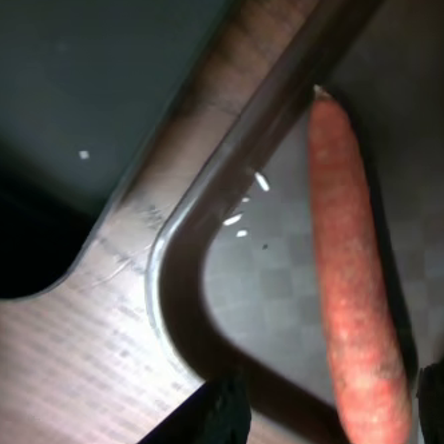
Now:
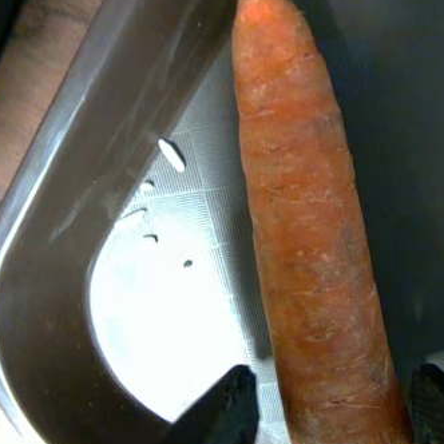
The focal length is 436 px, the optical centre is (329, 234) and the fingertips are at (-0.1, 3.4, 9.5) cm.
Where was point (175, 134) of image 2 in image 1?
[264, 171]
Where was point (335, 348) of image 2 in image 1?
[357, 291]
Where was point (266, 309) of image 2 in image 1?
[317, 271]
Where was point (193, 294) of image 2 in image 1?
[266, 265]
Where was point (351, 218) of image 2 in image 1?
[368, 221]
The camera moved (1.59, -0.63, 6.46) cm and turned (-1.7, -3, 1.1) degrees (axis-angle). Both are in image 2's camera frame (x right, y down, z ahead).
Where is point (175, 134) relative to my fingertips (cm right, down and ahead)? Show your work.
Same point in image 1: (264, 171)
Lens distortion: small
With the camera's turn undone = (264, 171) rotated by (1.7, 3, -1.1) degrees = (286, 159)
Shift in x = 286 - 175 = 111 px
Pixels from centre = 286 - 329 = -43 px
Depth = (focal length × move right - pixels from centre × move ahead) / shift = (436 × 1.59 - (-43) × 6.46) / 111 = (693.24 - (-277.78)) / 111 = 971.02 / 111 = 8.7 cm
Right of the camera = (x - centre x) × depth / focal length = (175 - 329) × 8.7 / 436 = -3.1 cm
Down from the camera = (y - centre y) × depth / focal length = (134 - 234) × 8.7 / 436 = -2.0 cm
Offset = (right, down, depth) - fingertips = (-3.1, -2.0, 8.7) - (-0.1, 3.4, 9.5) = (-3.0, -5.4, -0.8) cm
Between the fingers? no
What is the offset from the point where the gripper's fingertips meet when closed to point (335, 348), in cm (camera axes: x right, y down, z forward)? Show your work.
Same point in image 1: (357, 291)
Lens distortion: small
With the camera's turn undone = (357, 291) rotated by (1.7, 3, -1.1) degrees = (381, 277)
Shift in y = 277 - 348 = -71 px
Pixels from centre = 277 - 234 = 43 px
Depth = (focal length × move down - pixels from centre × move ahead) / shift = (436 × (-0.63) - 43 × 6.46) / (-71) = (-274.68 - 277.78) / (-71) = -552.46 / (-71) = 7.8 cm
Right of the camera = (x - centre x) × depth / focal length = (335 - 329) × 7.8 / 436 = 0.1 cm
Down from the camera = (y - centre y) × depth / focal length = (348 - 234) × 7.8 / 436 = 2.0 cm
Offset = (right, down, depth) - fingertips = (0.1, 2.0, 7.8) - (-0.1, 3.4, 9.5) = (0.2, -1.4, -1.7) cm
Between the fingers? no
